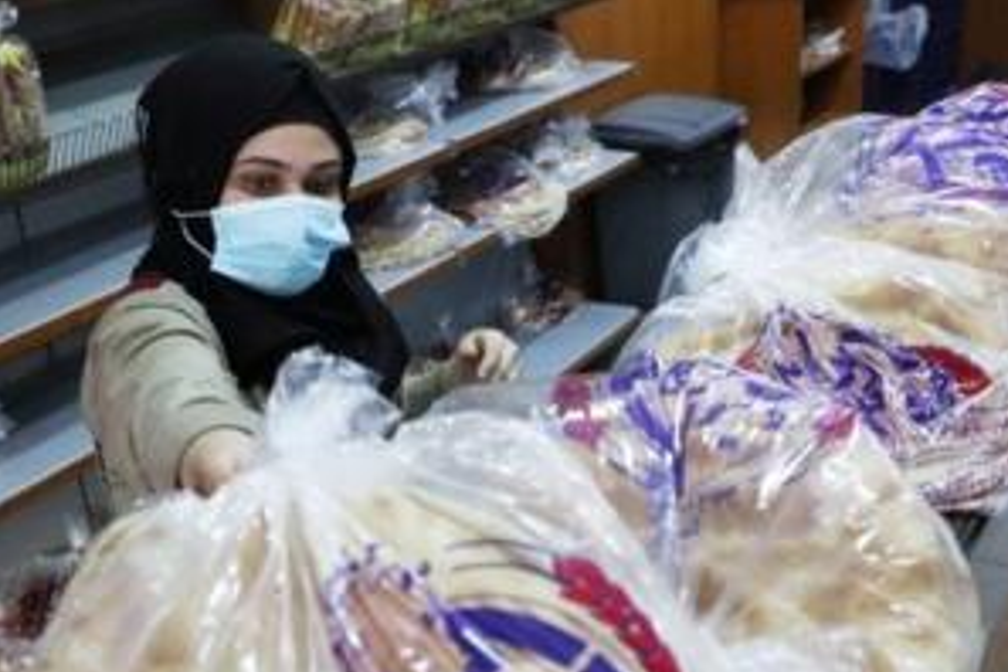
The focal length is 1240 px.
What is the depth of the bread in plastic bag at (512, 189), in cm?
302.3
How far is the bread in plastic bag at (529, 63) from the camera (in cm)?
313.7
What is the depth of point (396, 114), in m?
2.748
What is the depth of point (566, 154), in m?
3.270
